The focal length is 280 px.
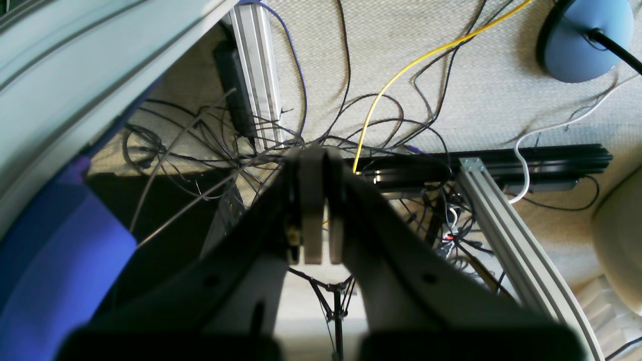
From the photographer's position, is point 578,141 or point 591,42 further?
point 578,141

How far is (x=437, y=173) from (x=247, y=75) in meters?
0.514

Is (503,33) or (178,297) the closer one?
(178,297)

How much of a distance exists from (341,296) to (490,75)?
82.6 centimetres

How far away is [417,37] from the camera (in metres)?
0.534

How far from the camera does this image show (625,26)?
50.3 cm

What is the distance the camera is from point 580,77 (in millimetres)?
565

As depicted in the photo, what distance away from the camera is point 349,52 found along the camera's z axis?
1.801ft

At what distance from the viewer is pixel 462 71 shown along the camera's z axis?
0.582m

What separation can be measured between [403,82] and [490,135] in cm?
28.8

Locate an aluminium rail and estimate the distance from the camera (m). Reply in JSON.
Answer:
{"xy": [506, 230], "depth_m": 0.535}

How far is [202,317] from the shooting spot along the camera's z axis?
49 mm

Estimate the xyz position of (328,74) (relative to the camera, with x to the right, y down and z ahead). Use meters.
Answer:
(0.014, -0.224, 0.578)

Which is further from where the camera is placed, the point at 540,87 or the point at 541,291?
the point at 540,87

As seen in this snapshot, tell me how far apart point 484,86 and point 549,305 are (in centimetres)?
44.1

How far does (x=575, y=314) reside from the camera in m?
0.412

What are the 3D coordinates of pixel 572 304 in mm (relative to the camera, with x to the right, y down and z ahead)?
(394, 193, 425)

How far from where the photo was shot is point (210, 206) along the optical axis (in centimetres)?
70.1
